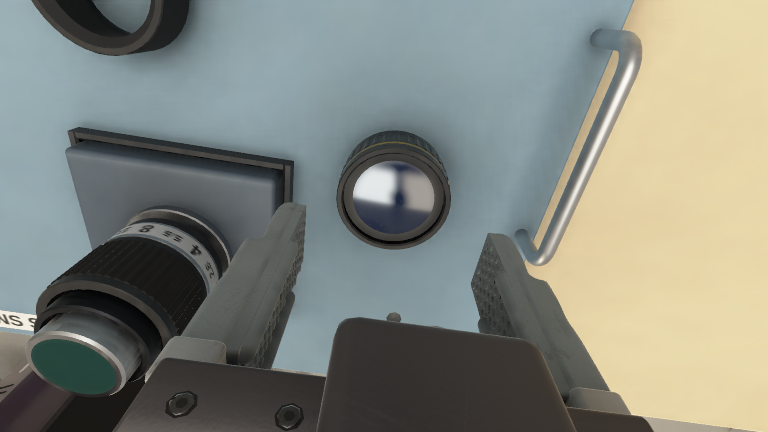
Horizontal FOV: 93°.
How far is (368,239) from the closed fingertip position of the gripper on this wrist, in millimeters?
42

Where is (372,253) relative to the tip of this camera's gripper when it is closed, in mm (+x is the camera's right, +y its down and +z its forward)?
(-11, 11, 80)

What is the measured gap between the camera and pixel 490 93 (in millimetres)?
187

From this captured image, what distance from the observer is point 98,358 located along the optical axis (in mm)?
143

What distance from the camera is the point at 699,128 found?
0.203 m

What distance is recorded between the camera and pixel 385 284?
249mm

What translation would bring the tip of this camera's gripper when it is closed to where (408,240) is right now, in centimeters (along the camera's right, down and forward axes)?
(0.9, 0.0, 4.3)

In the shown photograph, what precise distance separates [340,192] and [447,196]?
5.4 cm

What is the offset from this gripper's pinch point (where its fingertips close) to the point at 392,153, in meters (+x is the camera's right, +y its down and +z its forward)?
(0.000, -0.043, 0.017)

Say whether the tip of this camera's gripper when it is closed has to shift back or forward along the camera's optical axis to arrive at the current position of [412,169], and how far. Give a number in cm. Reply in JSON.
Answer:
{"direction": "forward", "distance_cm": 2.4}

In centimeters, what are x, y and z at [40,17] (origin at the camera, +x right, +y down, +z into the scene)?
(-16.6, -9.6, 17.8)

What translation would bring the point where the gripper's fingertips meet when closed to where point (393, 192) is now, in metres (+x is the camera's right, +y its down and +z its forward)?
(0.001, -0.025, 0.030)

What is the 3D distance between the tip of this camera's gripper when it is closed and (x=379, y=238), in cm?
4.5

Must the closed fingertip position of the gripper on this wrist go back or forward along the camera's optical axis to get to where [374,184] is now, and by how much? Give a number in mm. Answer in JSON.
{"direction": "forward", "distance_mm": 28}

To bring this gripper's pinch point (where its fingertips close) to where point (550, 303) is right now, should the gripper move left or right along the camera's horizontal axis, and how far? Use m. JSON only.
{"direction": "right", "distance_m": 0.049}

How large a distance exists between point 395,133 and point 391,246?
6.0 centimetres

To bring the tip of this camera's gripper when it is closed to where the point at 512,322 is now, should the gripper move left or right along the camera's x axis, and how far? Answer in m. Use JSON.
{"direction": "right", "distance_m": 0.035}

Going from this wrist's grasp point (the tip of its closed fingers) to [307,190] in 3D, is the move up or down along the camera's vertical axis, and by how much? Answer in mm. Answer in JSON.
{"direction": "up", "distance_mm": 28}

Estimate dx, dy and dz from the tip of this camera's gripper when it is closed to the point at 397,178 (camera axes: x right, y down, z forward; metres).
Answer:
(0.003, -0.032, 0.026)

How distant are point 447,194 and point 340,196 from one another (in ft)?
0.176
